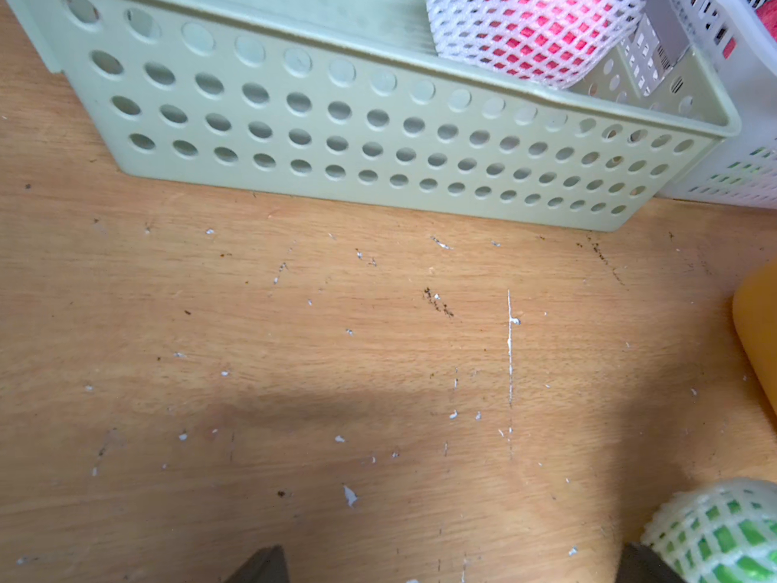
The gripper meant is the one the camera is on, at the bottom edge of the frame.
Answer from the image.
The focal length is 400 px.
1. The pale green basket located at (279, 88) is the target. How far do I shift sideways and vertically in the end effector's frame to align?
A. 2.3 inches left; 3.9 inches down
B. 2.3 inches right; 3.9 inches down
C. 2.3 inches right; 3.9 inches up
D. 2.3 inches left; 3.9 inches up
D.
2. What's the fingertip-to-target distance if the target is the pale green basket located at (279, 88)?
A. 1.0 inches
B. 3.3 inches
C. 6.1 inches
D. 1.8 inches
C.
